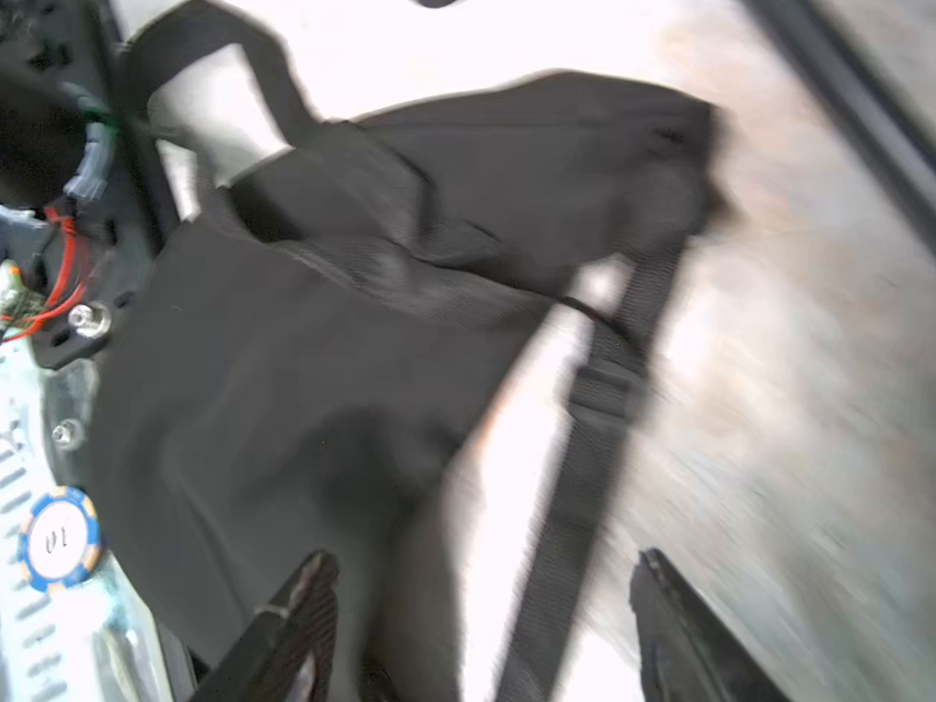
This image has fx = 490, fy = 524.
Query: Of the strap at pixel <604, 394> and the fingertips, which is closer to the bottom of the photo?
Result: The fingertips
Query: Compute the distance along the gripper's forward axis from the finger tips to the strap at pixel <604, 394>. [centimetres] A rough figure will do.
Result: ~9 cm
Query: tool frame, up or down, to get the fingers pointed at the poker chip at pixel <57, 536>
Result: Down
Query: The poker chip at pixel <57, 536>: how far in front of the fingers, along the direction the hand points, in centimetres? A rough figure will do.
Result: ~8 cm
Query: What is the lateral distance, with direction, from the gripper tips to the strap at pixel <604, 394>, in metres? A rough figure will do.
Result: Right by 0.05 m
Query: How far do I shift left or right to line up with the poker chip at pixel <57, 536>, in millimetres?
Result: Left by 176 mm
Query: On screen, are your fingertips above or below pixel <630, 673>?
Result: Above
